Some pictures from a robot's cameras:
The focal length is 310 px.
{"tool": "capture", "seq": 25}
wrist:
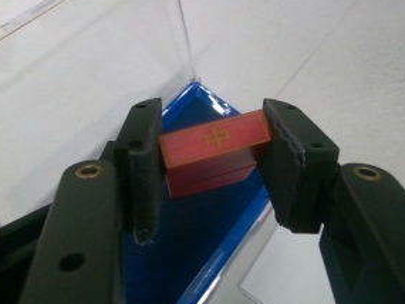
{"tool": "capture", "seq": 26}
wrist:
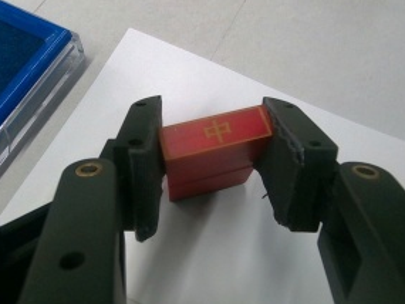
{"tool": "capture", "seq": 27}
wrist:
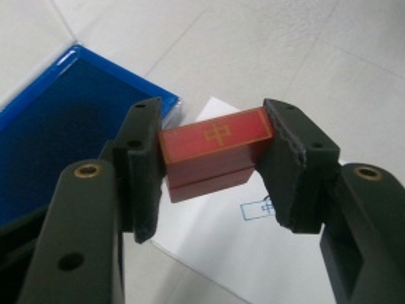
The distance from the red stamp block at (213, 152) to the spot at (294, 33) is 203 mm.
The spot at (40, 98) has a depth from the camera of 186 mm.
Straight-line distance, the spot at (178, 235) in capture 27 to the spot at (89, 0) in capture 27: 206 mm.
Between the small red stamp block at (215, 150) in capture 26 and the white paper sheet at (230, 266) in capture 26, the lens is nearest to the small red stamp block.
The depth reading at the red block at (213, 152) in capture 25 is 98 mm.
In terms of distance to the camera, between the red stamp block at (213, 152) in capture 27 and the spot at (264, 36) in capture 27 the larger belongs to the spot at (264, 36) in capture 27.
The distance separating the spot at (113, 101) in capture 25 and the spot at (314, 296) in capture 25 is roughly 170 mm.
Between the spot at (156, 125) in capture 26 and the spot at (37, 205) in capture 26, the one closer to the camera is the spot at (156, 125) in capture 26.
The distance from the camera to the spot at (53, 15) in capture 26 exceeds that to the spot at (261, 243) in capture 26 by 33 mm.
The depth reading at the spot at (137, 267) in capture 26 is 113 mm.
